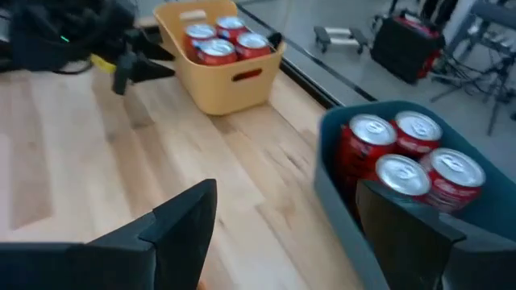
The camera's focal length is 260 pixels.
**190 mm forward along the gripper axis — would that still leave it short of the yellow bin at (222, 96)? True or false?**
True

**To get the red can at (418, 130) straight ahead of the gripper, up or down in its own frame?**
You'd move down.

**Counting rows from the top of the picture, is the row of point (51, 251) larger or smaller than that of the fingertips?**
The row number is larger for point (51, 251).

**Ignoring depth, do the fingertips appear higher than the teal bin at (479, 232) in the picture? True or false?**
True.

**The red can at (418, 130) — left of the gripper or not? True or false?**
False

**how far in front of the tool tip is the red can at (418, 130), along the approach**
About 22.1 cm along the axis.

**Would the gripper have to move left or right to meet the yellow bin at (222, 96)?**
Left for the yellow bin at (222, 96).

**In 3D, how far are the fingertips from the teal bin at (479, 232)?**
Close to 6.3 cm.

